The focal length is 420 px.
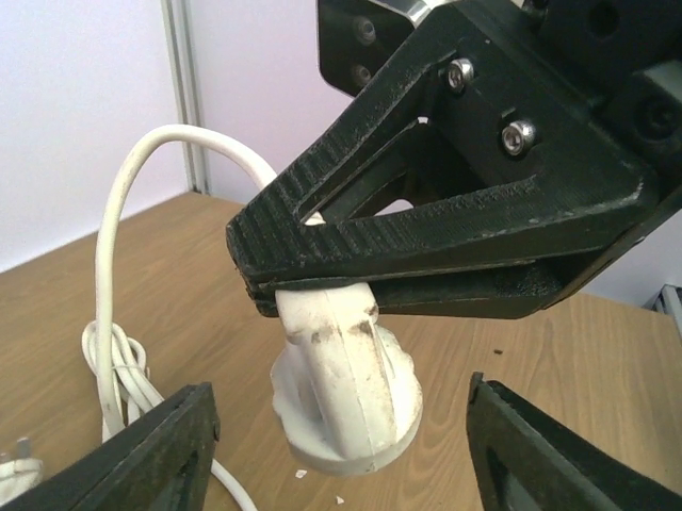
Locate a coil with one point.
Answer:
(117, 362)

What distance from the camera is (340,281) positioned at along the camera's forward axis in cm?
8.5

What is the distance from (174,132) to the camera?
0.167 metres

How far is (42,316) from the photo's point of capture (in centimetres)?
41.5

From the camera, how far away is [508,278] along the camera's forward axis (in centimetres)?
10.8

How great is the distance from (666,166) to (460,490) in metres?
0.271

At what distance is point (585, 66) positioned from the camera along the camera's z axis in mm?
84

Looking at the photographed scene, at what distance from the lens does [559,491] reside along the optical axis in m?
0.062

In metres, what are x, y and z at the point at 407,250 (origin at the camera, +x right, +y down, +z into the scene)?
(0.013, -0.002, 0.080)

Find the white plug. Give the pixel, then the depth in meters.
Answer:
(346, 394), 0.079 meters

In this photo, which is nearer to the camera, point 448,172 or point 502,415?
point 502,415

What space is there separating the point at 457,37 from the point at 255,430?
0.298m

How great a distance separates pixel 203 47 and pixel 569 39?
2.181 ft

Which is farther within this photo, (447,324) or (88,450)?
(447,324)

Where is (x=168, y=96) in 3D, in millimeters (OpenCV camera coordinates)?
(-269, -259, 656)

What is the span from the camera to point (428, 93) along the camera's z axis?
101 millimetres

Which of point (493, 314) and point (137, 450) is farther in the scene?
point (493, 314)

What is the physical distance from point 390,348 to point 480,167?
1.84 inches

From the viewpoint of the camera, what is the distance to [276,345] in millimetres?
394
